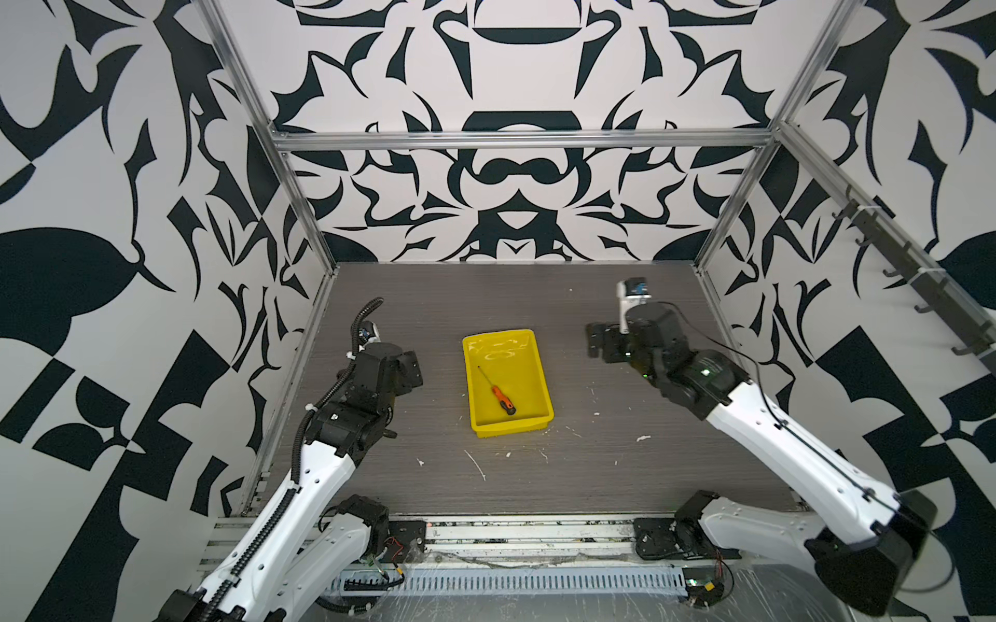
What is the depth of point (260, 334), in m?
0.94
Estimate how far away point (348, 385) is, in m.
0.58
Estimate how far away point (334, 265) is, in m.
1.27
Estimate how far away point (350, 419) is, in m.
0.53
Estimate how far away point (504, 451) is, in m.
0.87
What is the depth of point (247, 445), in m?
0.88
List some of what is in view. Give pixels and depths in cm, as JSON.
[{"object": "yellow plastic bin", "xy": [509, 392], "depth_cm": 94.6}]
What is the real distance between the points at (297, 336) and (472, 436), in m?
0.60
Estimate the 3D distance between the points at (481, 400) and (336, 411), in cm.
44.3
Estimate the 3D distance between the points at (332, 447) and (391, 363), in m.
0.14
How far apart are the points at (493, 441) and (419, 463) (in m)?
0.17
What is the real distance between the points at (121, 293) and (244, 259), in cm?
30.6
